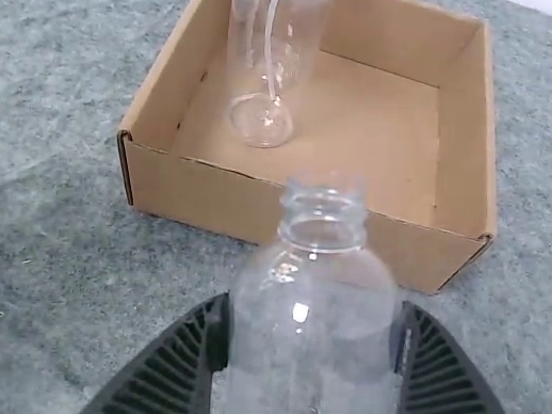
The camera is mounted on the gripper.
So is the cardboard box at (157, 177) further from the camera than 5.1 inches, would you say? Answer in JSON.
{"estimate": true}
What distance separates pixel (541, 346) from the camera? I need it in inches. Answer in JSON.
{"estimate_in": 8.9}
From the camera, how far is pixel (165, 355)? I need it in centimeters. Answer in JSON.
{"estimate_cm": 10.4}
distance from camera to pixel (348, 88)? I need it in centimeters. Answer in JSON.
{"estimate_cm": 30.5}
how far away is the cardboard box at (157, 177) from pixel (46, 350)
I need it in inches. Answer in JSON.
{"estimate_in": 3.2}
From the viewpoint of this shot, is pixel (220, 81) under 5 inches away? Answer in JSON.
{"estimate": false}
